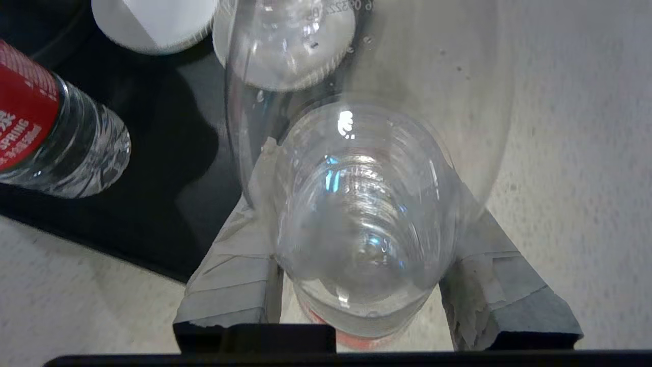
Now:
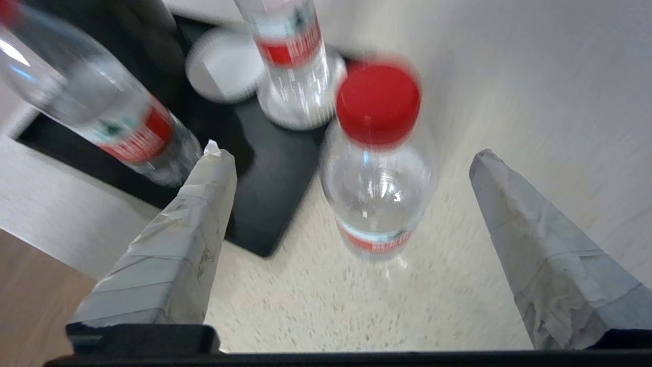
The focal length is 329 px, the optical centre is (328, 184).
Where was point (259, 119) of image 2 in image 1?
[217, 78]
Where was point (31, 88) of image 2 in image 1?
out of view
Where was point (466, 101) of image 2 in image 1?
[523, 37]
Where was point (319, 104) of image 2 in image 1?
[309, 51]
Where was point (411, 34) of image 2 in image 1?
out of view
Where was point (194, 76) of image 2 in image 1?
[106, 18]
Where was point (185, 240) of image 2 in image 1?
on the gripper
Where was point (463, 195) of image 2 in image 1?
[536, 179]
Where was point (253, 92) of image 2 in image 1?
[204, 38]
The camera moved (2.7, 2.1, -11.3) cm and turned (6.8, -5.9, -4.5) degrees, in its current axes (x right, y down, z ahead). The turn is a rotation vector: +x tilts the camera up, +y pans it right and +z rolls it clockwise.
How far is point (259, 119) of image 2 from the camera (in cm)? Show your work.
Match in image 1: (217, 78)
Lens distortion: small
Without the rotation = (217, 78) rotated by (-6.8, 5.9, 4.5) degrees = (263, 115)
Disparity in x = 263 - 259 = 4 px, too small to triangulate
Estimated depth ≈ 36.9 cm
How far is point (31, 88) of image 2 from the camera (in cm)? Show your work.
Match in image 1: out of view, so can't triangulate
Estimated depth ≈ 21.3 cm
